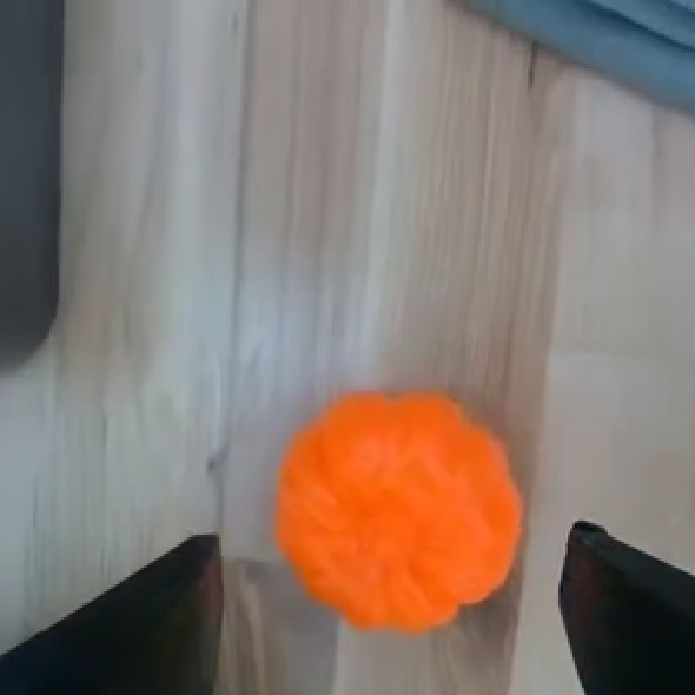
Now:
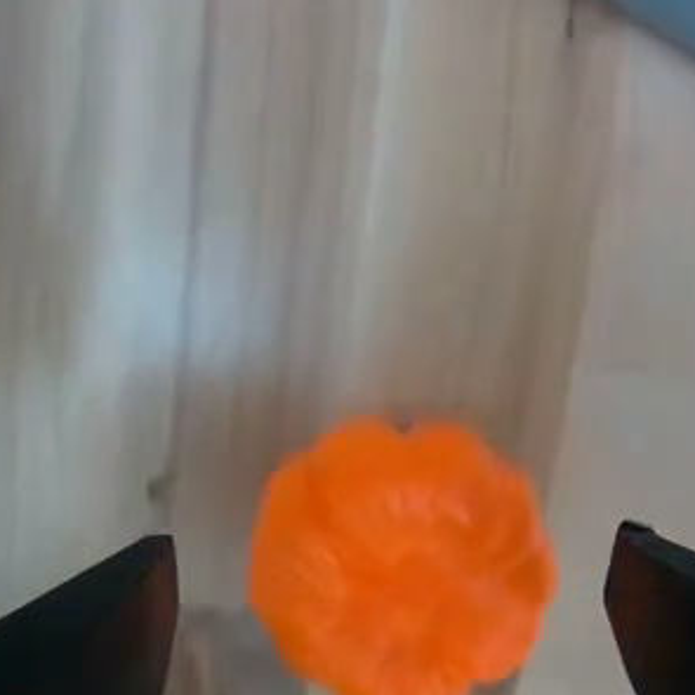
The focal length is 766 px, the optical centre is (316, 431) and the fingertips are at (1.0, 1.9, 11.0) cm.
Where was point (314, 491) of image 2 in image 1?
[320, 447]
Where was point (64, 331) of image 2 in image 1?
[142, 342]
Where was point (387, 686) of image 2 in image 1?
[380, 605]
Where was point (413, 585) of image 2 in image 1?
[395, 517]
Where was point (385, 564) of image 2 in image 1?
[372, 500]
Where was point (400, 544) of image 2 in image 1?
[384, 484]
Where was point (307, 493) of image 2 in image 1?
[315, 449]
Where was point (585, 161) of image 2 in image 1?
[551, 181]
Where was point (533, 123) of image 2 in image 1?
[506, 154]
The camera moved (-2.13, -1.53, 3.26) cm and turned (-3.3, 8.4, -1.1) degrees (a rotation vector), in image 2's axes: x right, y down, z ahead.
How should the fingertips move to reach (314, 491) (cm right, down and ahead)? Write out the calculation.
Match in image 1: (320, 447)
Lens distortion: small
Without the rotation = (320, 447) rotated by (3.3, -8.4, 1.1) degrees = (207, 402)
Parallax in x = 207 - 314 = -107 px
Pixels from centre = 207 - 316 = -109 px
Depth = (focal length × move right - pixels from centre × move ahead) / parallax = (766 × (-2.13) - (-109) × 3.26) / (-107) = (-1631.58 - (-355.34)) / (-107) = -1276.24 / (-107) = 11.9 cm
Right of the camera = (x - centre x) × depth / focal length = (314 - 316) × 11.9 / 766 = 0.0 cm
Down from the camera = (y - centre y) × depth / focal length = (491 - 431) × 11.9 / 766 = 0.9 cm
Offset = (right, down, depth) - fingertips = (0.0, 0.9, 11.9) - (1.0, 1.9, 11.0) = (-1.0, -1.0, 0.9) cm
Would the fingertips close on that exact spot? maybe
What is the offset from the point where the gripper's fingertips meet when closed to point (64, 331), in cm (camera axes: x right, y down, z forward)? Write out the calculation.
Match in image 1: (142, 342)
Lens distortion: small
Without the rotation = (142, 342) rotated by (3.3, -8.4, 1.1) degrees = (19, 287)
Parallax in x = 19 - 64 = -45 px
Pixels from centre = 19 - 316 = -297 px
Depth = (focal length × move right - pixels from centre × move ahead) / parallax = (766 × (-2.13) - (-297) × 3.26) / (-45) = (-1631.58 - (-968.22)) / (-45) = -663.36 / (-45) = 14.7 cm
Right of the camera = (x - centre x) × depth / focal length = (64 - 316) × 14.7 / 766 = -4.8 cm
Down from the camera = (y - centre y) × depth / focal length = (331 - 431) × 14.7 / 766 = -1.9 cm
Offset = (right, down, depth) - fingertips = (-4.8, -1.9, 14.7) - (1.0, 1.9, 11.0) = (-5.8, -3.8, 3.7) cm
Would the fingertips close on that exact spot? no
